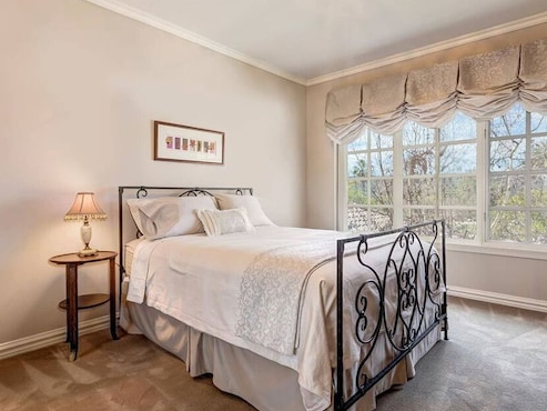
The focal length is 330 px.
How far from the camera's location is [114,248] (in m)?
2.94

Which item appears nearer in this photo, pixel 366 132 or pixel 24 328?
pixel 24 328

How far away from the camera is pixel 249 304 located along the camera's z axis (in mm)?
1728

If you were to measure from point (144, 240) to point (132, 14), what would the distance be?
2.01 m

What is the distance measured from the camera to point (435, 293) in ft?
7.83

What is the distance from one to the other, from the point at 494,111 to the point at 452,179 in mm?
798

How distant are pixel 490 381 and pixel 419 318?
1.64ft

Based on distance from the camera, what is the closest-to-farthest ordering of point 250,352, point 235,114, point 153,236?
1. point 250,352
2. point 153,236
3. point 235,114

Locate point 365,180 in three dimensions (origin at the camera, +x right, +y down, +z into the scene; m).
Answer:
(1.23, -0.33, 4.35)

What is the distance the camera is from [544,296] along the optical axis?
3.04 metres

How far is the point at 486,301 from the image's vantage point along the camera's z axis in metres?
3.34

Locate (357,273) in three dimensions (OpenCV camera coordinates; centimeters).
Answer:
(42, 33, 162)

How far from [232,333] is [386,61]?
3655 mm

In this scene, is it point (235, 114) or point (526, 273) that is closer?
point (526, 273)

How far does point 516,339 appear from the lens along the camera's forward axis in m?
2.49

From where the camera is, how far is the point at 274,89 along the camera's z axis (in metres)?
4.36

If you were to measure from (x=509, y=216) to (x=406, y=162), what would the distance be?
1.21 metres

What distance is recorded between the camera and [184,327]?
2.28 metres

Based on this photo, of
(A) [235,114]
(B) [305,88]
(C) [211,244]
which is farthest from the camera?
(B) [305,88]

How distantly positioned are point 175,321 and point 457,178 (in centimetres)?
316

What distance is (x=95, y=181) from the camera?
282 centimetres

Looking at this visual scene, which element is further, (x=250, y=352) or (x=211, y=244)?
(x=211, y=244)

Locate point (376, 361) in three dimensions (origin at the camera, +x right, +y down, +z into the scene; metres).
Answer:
(0.54, 0.81, 1.74)
